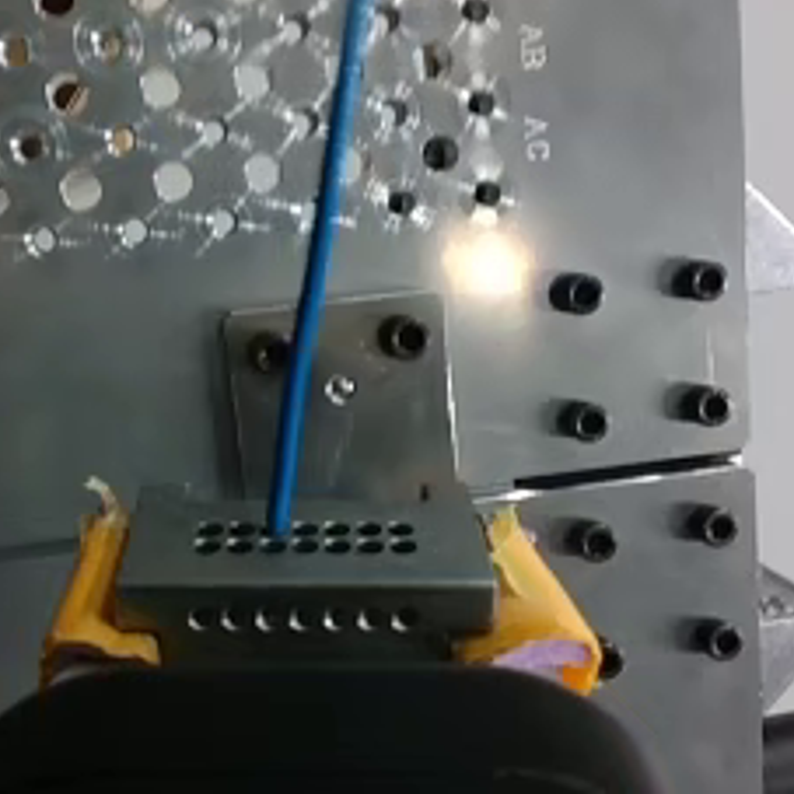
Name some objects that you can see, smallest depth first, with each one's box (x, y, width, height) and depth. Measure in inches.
- black bolt: [248, 332, 42, 42]; 9.2 in
- black bolt: [378, 315, 52, 45]; 9.3 in
- black bolt: [549, 273, 56, 42]; 9.5 in
- black bolt: [672, 259, 56, 42]; 9.7 in
- black bolt: [679, 385, 56, 42]; 9.8 in
- black bolt: [556, 402, 53, 42]; 9.8 in
- black bolt: [567, 521, 49, 42]; 10.0 in
- black bolt: [686, 507, 52, 42]; 10.1 in
- black bolt: [696, 619, 49, 42]; 10.2 in
- black bolt: [598, 637, 28, 45]; 10.2 in
- gray metal plate: [521, 469, 242, 325]; 10.5 in

